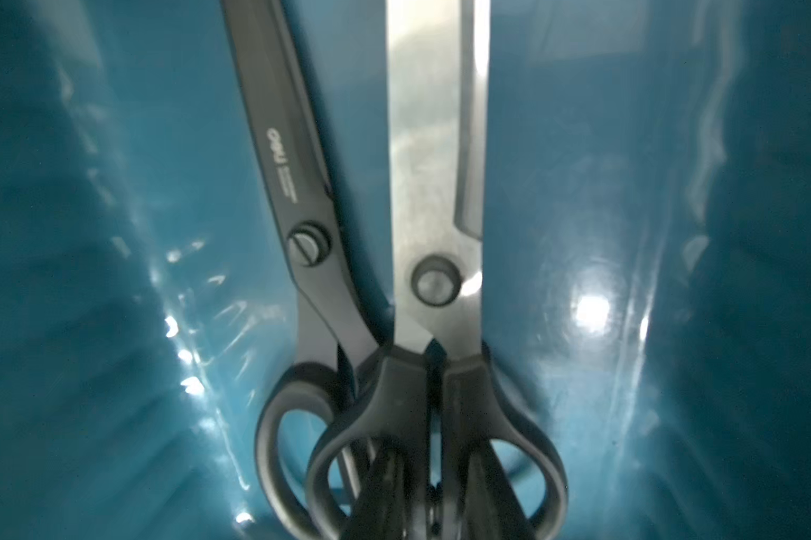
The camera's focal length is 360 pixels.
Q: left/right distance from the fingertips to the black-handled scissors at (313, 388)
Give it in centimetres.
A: My estimate is 3.3 cm to the left.
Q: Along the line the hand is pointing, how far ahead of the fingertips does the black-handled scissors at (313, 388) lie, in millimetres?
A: 8 mm forward.
